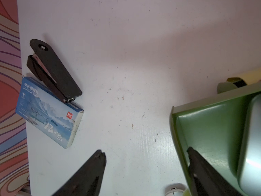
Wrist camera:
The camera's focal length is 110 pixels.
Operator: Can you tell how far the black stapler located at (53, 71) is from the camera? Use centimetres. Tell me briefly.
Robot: 25.3 cm from the camera.
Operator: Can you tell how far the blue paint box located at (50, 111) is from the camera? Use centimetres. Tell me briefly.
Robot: 28.4 cm from the camera.
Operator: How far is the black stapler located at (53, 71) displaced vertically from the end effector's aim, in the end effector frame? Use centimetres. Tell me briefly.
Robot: The black stapler located at (53, 71) is 1.2 cm up.
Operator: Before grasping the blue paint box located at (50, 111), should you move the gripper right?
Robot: nope
